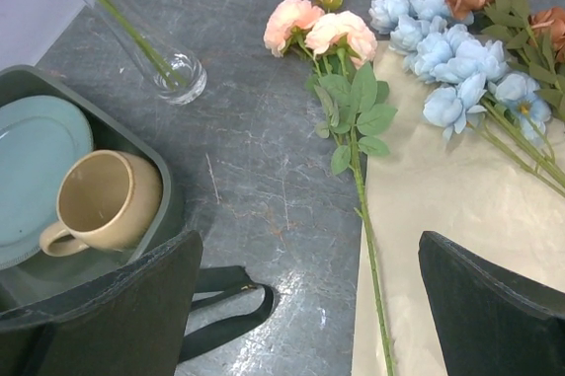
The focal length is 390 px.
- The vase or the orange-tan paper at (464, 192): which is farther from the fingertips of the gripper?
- The vase
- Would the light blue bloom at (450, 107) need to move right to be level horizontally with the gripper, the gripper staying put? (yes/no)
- No
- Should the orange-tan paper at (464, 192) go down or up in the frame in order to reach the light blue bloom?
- Up
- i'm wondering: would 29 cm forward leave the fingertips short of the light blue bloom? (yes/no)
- No
